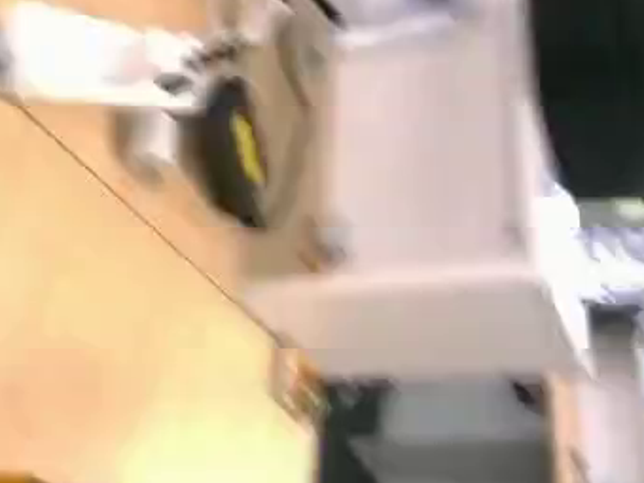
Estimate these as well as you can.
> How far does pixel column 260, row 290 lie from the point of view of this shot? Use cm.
70.2cm.
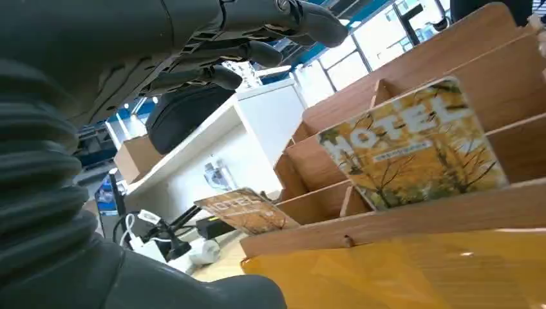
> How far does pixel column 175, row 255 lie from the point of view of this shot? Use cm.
46.6cm.
